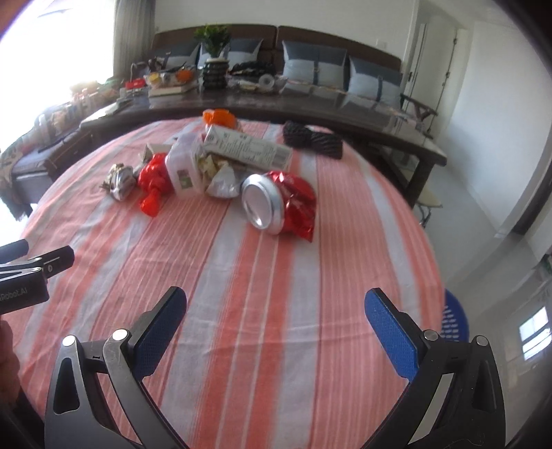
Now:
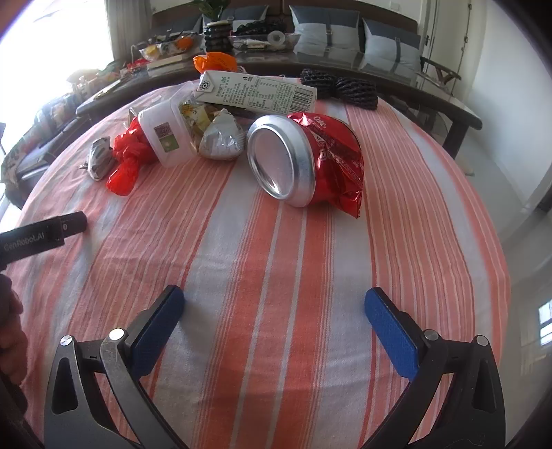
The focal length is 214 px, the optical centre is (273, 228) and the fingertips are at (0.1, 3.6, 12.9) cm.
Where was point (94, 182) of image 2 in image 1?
[116, 201]
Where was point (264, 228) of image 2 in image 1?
[251, 246]
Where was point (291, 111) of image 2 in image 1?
[272, 166]
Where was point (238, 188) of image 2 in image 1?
[234, 219]
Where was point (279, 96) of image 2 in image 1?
[265, 154]
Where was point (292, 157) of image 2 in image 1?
[270, 204]
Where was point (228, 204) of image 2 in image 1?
[226, 229]
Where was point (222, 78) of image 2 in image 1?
[224, 134]
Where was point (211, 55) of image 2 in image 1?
[216, 112]
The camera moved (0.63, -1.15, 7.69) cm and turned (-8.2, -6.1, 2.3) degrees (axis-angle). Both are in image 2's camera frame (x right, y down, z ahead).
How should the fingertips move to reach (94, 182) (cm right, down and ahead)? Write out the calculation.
Same point in image 1: (116, 201)
Lens distortion: too large to triangulate
Depth by eye ≈ 17.1 cm
Right of the camera ≈ -20.0 cm
Down from the camera ≈ -5.2 cm
Offset = (right, down, depth) - fingertips = (-20.0, -5.2, 17.1) - (0.1, 3.6, 12.9) = (-20.1, -8.8, 4.2) cm
Between the fingers? no
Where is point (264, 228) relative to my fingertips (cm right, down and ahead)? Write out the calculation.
Same point in image 1: (251, 246)
Lens distortion: small
Without the rotation = (251, 246) rotated by (8.2, 6.1, -2.3) degrees = (274, 216)
Shift in y = 216 - 228 = -12 px
Pixels from centre = 216 - 228 = -12 px
Depth = (focal length · move down - pixels from centre · move ahead) / shift = (214 · (-1.15) - (-12) · 7.69) / (-12) = (-246.1 - (-92.28)) / (-12) = -153.82 / (-12) = 12.8 cm
Right of the camera = (x - centre x) · depth / focal length = (264 - 273) · 12.8 / 214 = -0.5 cm
Down from the camera = (y - centre y) · depth / focal length = (228 - 228) · 12.8 / 214 = 0.0 cm
Offset = (right, down, depth) - fingertips = (-0.5, 0.0, 12.8) - (0.1, 3.6, 12.9) = (-0.6, -3.6, -0.1) cm
Between the fingers? no
